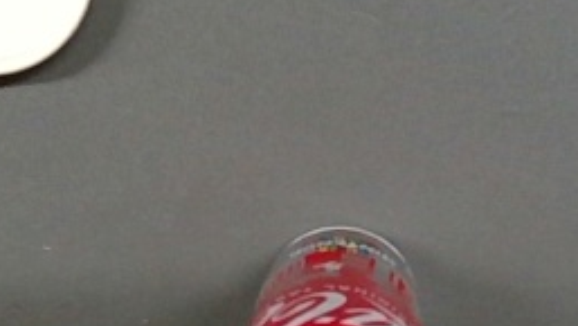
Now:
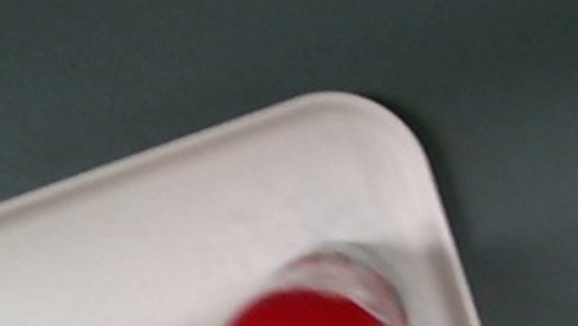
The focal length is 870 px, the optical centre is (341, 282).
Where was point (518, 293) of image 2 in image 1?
out of view
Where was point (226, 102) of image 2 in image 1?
out of view
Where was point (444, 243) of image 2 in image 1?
out of view
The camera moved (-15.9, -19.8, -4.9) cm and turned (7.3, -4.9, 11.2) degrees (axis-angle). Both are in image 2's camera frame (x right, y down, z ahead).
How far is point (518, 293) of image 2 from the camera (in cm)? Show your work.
In image 1: out of view, so can't triangulate
Estimated depth ≈ 31.4 cm
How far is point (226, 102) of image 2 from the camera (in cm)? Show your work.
In image 1: out of view, so can't triangulate
Estimated depth ≈ 30.9 cm
